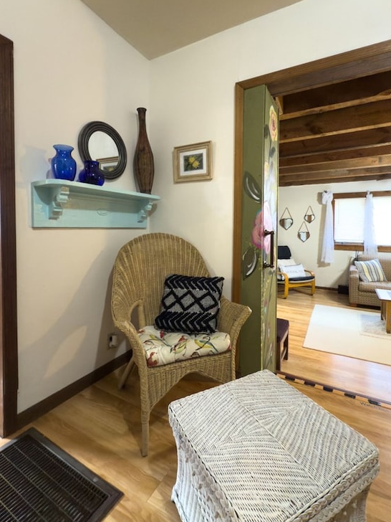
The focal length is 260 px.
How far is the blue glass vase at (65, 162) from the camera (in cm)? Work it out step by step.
Edge pixels: (63, 144), (63, 180)
Physical size ≈ 19.6 cm
Apparent size = 180 - 144 = 36 px
Distance from the camera = focal length * physical size / apparent size = 260 * 19.6 / 36 = 141.6 cm
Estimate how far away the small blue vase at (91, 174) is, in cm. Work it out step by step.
Edge pixels: (78, 177), (104, 177)
Physical size ≈ 16.3 cm
Apparent size = 104 - 78 = 26 px
Distance from the camera = focal length * physical size / apparent size = 260 * 16.3 / 26 = 163.0 cm
